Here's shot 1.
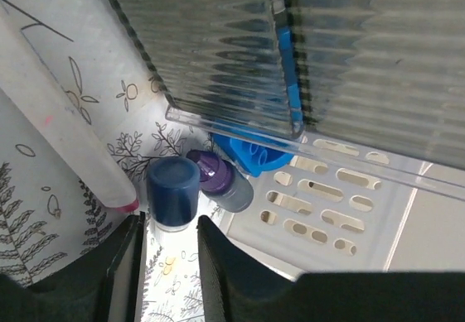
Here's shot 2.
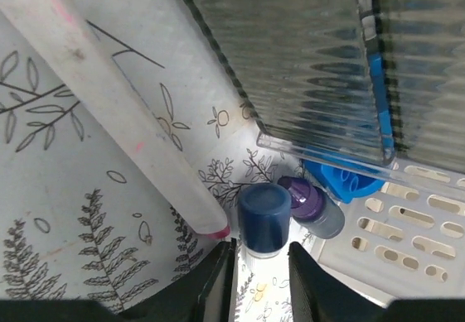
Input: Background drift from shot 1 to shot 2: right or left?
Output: right
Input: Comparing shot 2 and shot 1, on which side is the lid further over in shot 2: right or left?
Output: right
